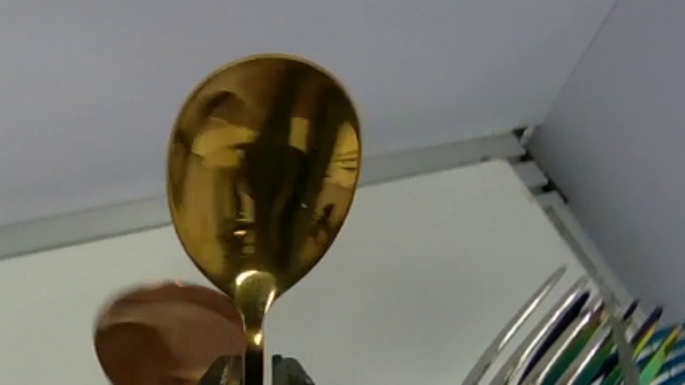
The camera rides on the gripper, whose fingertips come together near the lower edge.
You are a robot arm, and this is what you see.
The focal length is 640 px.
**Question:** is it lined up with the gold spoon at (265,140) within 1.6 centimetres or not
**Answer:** no

